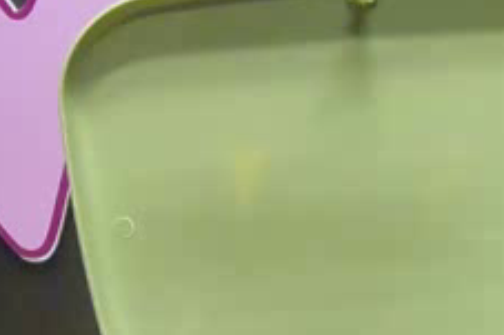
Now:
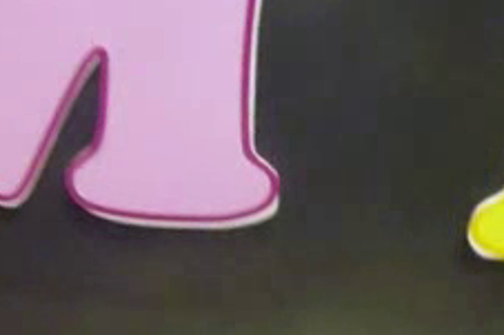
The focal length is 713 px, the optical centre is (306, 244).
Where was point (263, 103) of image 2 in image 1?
hidden
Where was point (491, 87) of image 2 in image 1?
out of view
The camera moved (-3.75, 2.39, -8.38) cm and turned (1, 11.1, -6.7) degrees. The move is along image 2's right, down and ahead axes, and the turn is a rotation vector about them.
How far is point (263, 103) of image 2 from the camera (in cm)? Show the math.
In image 1: hidden, so can't triangulate
Estimated depth ≈ 48.2 cm
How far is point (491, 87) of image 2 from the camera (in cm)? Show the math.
In image 1: out of view, so can't triangulate
Estimated depth ≈ 49.7 cm
